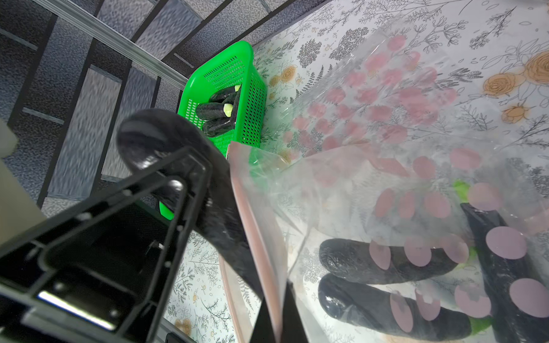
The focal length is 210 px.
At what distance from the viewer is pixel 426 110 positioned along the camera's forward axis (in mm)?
292

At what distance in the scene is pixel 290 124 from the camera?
1.445 ft

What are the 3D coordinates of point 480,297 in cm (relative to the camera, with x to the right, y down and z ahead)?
(19.1, 10.9, 18.7)

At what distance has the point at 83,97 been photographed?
1.915 feet

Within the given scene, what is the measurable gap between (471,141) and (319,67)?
287 mm

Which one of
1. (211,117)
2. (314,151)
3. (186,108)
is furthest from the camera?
(186,108)

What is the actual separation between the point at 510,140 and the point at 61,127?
88.4 centimetres

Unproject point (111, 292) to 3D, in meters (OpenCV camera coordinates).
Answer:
(-0.068, 0.047, 0.085)

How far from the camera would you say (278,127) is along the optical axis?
45.8 centimetres

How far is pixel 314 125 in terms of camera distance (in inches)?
15.81

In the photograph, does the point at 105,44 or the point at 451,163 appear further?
the point at 105,44

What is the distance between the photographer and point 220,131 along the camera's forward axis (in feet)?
1.789

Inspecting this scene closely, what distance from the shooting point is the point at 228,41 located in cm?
62.9

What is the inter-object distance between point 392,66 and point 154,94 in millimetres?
743

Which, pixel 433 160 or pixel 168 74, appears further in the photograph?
pixel 168 74

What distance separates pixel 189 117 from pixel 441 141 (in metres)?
0.553

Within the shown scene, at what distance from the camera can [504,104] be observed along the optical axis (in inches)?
9.59

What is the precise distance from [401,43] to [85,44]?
0.799m

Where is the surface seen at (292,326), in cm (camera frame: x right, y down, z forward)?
(0.6, 4.8, 6.7)

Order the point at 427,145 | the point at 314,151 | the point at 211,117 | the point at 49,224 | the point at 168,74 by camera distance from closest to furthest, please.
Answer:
the point at 49,224
the point at 427,145
the point at 314,151
the point at 211,117
the point at 168,74

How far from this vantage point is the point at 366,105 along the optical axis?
348 millimetres

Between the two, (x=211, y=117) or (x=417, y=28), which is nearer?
(x=417, y=28)

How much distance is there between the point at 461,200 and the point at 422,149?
8.2 cm
